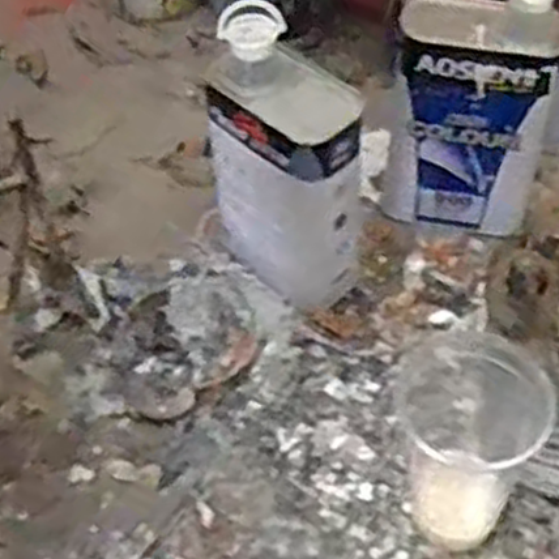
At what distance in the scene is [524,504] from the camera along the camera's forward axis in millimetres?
684

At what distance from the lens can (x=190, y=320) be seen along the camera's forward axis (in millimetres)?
791

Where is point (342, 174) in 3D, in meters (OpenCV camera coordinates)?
(0.044, -0.073, 0.711)

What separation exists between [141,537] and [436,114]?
1.169ft

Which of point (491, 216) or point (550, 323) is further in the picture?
point (491, 216)

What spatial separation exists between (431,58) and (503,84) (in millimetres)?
55

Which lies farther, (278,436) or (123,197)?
(123,197)

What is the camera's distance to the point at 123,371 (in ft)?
2.486

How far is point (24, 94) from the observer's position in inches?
37.22

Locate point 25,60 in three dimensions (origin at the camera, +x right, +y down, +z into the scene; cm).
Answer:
(-23.8, -20.5, 96.1)

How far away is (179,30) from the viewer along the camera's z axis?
1008 millimetres

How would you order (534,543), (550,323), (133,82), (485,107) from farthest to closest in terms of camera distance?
(133,82) → (485,107) → (534,543) → (550,323)

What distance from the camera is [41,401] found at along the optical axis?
0.747m

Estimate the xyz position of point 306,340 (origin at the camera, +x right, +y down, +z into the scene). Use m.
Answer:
(0.020, 0.044, 0.769)

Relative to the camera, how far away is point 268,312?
789mm

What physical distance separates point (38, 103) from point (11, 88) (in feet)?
0.092

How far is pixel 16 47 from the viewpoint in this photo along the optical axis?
977 mm

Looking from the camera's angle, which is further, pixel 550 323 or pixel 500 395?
pixel 500 395

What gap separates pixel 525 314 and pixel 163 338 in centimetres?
28.6

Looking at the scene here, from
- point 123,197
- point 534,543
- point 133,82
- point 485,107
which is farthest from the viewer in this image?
point 133,82

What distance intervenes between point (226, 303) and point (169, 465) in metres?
0.134

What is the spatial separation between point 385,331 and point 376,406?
0.216 feet

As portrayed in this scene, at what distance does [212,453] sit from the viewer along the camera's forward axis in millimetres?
704
